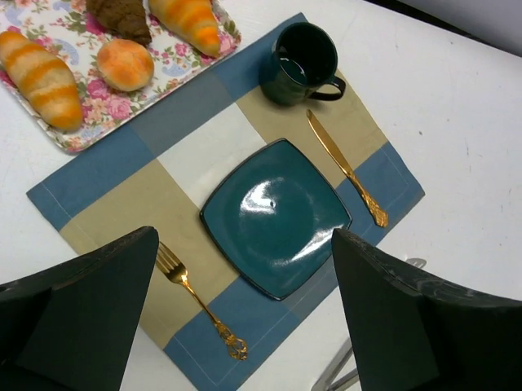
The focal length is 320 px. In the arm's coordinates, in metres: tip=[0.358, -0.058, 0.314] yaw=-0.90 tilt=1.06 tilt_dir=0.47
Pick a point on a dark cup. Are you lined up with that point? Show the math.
Dark cup: pixel (299, 65)
Spot straight below the gripper: (180, 241)
Error right in the picture: about 0.166 m
Error up in the picture: about 0.264 m
Picture right, in the arm's axes = (cos(yaw), sin(yaw)) = (cos(-0.90), sin(-0.90)) = (0.622, -0.783)
Picture up, in the arm's axes = (-sin(yaw), cos(yaw)) = (0.783, 0.622)
Move = error right * picture right + error up * picture up = 0.166 * (0.622, -0.783) + 0.264 * (0.783, 0.622) = (0.310, 0.034) m
New position = tip + move = (0.358, -0.058) + (0.310, 0.034) = (0.668, -0.024) m
Length of the move = sqrt(0.310^2 + 0.034^2) = 0.312 m
Lined up (within 0.02 m)? 0.312 >= 0.02, so no
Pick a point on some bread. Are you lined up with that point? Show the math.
Bread: pixel (126, 64)
Spot straight below the gripper: (180, 241)
Error right in the picture: about -0.077 m
Error up in the picture: about 0.215 m
Picture right, in the arm's axes = (cos(yaw), sin(yaw)) = (cos(-0.90), sin(-0.90)) = (0.622, -0.783)
Picture up, in the arm's axes = (-sin(yaw), cos(yaw)) = (0.783, 0.622)
Move = error right * picture right + error up * picture up = -0.077 * (0.622, -0.783) + 0.215 * (0.783, 0.622) = (0.120, 0.194) m
New position = tip + move = (0.358, -0.058) + (0.120, 0.194) = (0.478, 0.136) m
Length of the move = sqrt(0.120^2 + 0.194^2) = 0.228 m
Lined up (within 0.02 m)? 0.228 >= 0.02, so no
